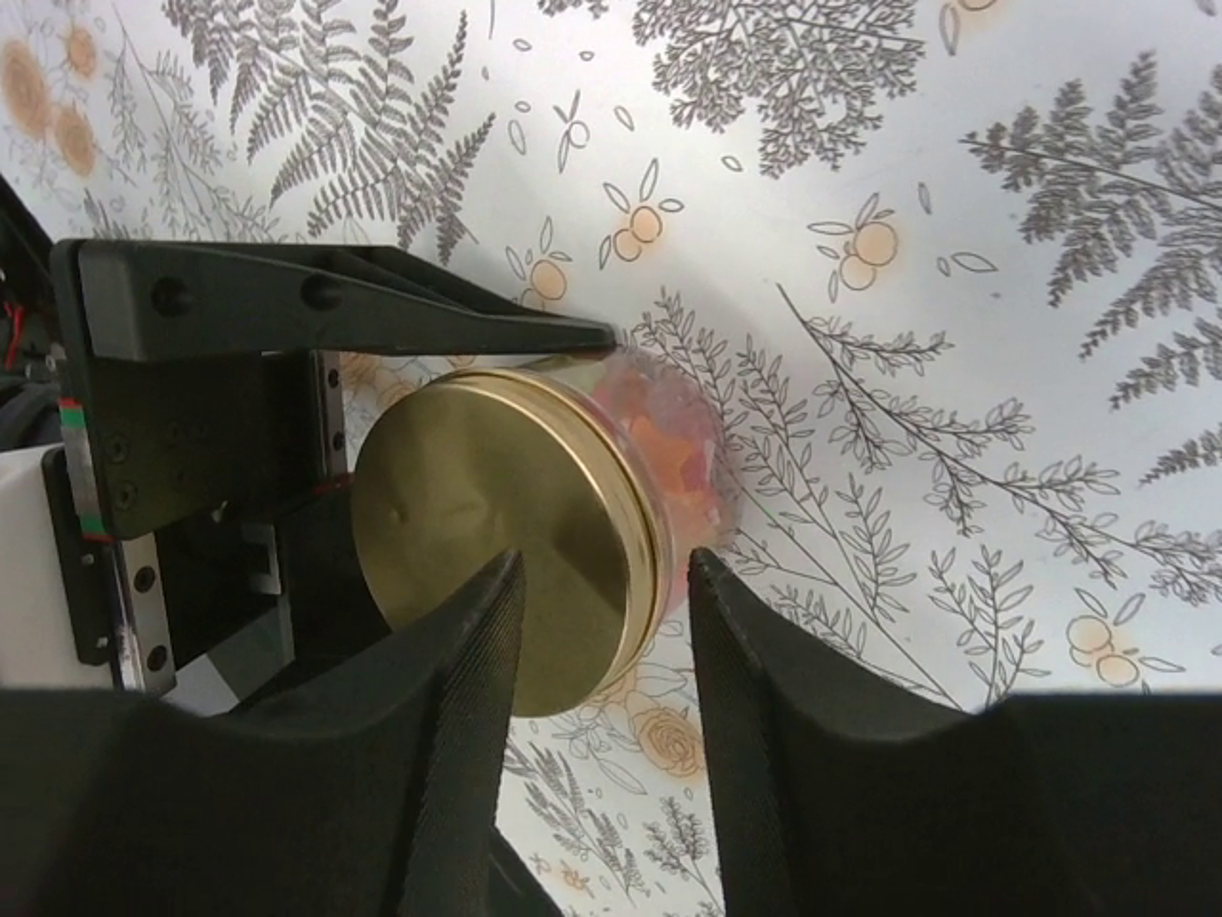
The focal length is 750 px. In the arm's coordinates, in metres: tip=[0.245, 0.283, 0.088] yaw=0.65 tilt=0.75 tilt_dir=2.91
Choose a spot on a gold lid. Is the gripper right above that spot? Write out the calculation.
Gold lid: at (485, 463)
Going straight down, the gripper lands at: (632, 544)
Gap right in the picture: about -0.033 m
Gap up in the picture: about 0.014 m
Picture right, in the arm's axes = (cos(yaw), sin(yaw)) = (cos(0.65), sin(0.65)) = (0.796, 0.605)
Picture up, in the arm's axes = (-sin(yaw), cos(yaw)) = (-0.605, 0.796)
Move = gap right * picture right + gap up * picture up = -0.033 * (0.796, 0.605) + 0.014 * (-0.605, 0.796) = (-0.035, -0.009) m
Target = tip + move = (0.245, 0.283) + (-0.035, -0.009) = (0.210, 0.274) m
Distance to move = sqrt((-0.035)^2 + (-0.009)^2) = 0.036 m
Lined up (within 0.02 m)? 0.036 >= 0.02, so no
